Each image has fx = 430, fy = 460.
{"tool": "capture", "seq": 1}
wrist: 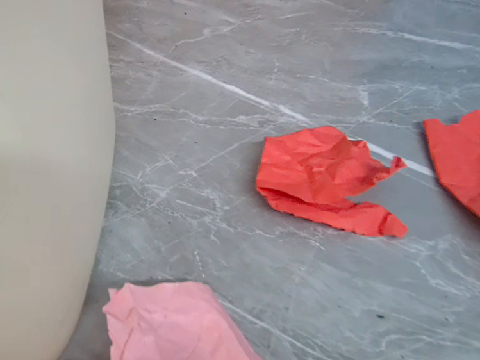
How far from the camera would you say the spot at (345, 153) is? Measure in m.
about 0.239 meters
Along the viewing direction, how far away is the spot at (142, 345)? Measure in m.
about 0.151 meters
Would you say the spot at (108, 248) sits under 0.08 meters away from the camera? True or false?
false
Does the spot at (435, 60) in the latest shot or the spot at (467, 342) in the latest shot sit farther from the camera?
the spot at (435, 60) in the latest shot
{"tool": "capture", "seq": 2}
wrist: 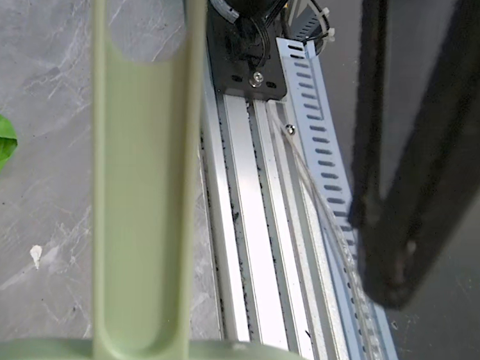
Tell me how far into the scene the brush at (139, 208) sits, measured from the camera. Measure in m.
about 0.078 meters
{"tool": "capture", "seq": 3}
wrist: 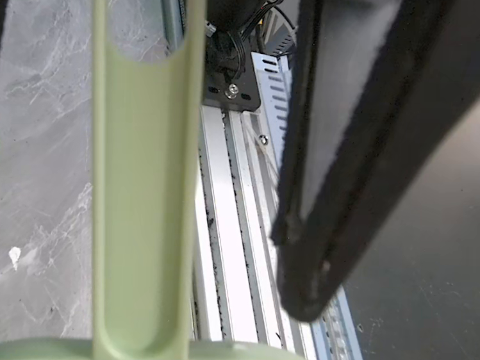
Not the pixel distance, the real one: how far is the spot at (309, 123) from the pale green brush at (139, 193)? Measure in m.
about 0.035 meters
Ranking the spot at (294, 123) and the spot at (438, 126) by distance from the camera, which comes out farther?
the spot at (294, 123)
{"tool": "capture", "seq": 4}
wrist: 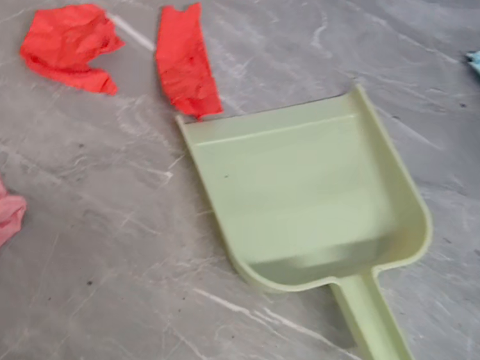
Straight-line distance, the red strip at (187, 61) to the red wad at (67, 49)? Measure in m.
about 0.081 meters
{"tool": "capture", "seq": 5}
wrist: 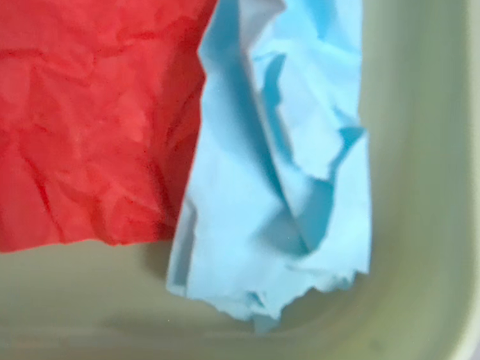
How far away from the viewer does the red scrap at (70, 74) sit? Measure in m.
about 0.081 meters
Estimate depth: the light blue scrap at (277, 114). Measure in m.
about 0.079 meters
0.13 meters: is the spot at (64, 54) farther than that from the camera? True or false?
false
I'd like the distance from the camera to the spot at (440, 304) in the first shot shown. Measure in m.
about 0.200 meters
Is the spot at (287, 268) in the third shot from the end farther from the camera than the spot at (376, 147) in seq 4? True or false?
false
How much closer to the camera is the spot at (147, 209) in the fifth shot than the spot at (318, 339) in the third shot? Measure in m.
0.267 meters
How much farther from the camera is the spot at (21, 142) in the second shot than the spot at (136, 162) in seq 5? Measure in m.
0.178 meters
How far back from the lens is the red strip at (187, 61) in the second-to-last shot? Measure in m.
about 0.294 meters
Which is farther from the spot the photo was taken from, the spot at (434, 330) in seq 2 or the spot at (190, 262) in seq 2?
the spot at (434, 330) in seq 2
